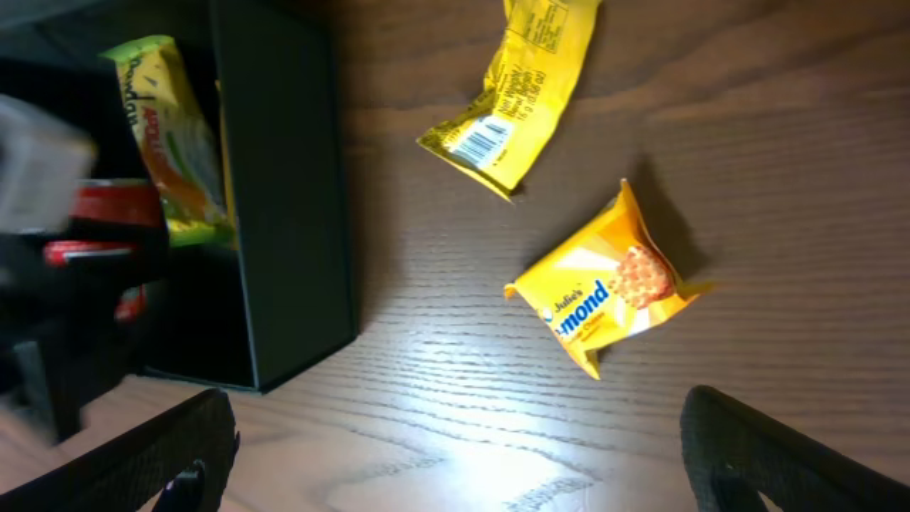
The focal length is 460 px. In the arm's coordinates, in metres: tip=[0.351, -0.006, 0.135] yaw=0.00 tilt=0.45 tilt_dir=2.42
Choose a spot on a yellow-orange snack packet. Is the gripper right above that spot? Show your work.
Yellow-orange snack packet: at (605, 290)
Going straight down, the gripper lands at: (545, 295)
Offset right in the image ≈ 0.025 m
Offset up in the image ≈ 0.004 m
Image right, in the arm's axes = (cos(yaw), sin(yaw)) = (cos(0.00), sin(0.00)) = (1.000, 0.000)
Image up, in the arm's axes = (-sin(yaw), cos(yaw)) = (0.000, 1.000)
Move = offset right × image right + offset up × image up = 0.025 × (1.000, 0.000) + 0.004 × (0.000, 1.000) = (0.025, 0.004) m
Goal = tip + move = (0.351, -0.006) + (0.025, 0.004) = (0.376, -0.002) m
Length of the move = √(0.025² + 0.004²) = 0.025 m
Lined up (within 0.02 m)? 0.025 ≥ 0.02, so no
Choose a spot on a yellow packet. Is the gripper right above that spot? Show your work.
Yellow packet: at (172, 132)
Going straight down, the gripper lands at: (545, 295)
Offset right in the image ≈ -0.210 m
Offset up in the image ≈ 0.079 m
Image right, in the arm's axes = (cos(yaw), sin(yaw)) = (cos(0.00), sin(0.00)) = (1.000, 0.000)
Image up, in the arm's axes = (-sin(yaw), cos(yaw)) = (0.000, 1.000)
Move = offset right × image right + offset up × image up = -0.210 × (1.000, 0.000) + 0.079 × (0.000, 1.000) = (-0.210, 0.079) m
Goal = tip + move = (0.351, -0.006) + (-0.210, 0.079) = (0.141, 0.073) m
Length of the move = √((-0.210)² + 0.079²) = 0.224 m
Lined up (within 0.02 m)? 0.224 ≥ 0.02, so no
